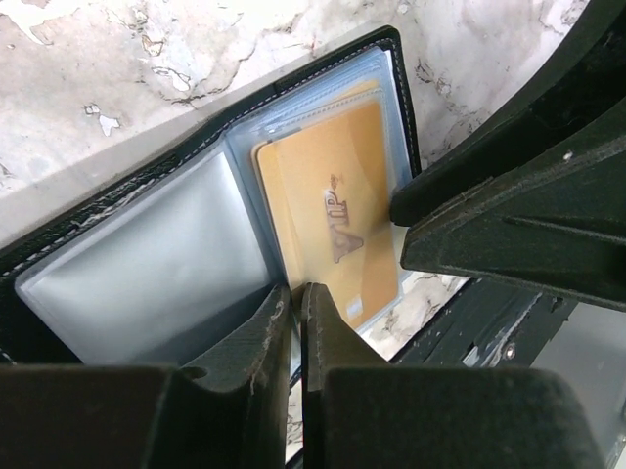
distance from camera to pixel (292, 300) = 12.3 centimetres
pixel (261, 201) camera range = 13.9 centimetres
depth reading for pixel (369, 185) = 16.4 centimetres
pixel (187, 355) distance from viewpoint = 13.4 centimetres
